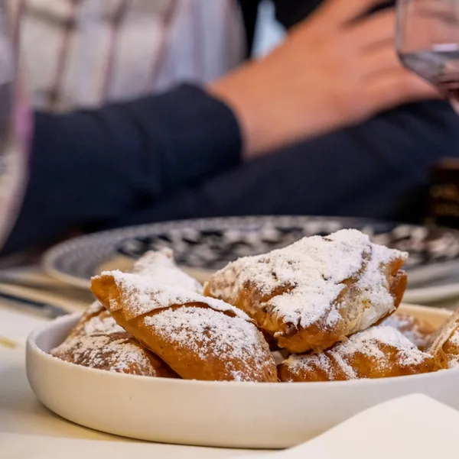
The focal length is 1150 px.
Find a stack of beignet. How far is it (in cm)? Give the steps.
Pixel: (260, 312)
Edges: (76, 324), (450, 334)
Span in pixels = √((450 − 76)² + (334 − 324)²) = 374 px
Real span ≈ 15.5 cm
Depth = focal length × real span / span in pixels = 1150 × 15.5 / 374 = 47.7 cm
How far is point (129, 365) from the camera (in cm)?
46.5
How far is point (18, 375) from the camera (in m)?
0.542
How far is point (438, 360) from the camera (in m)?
0.482
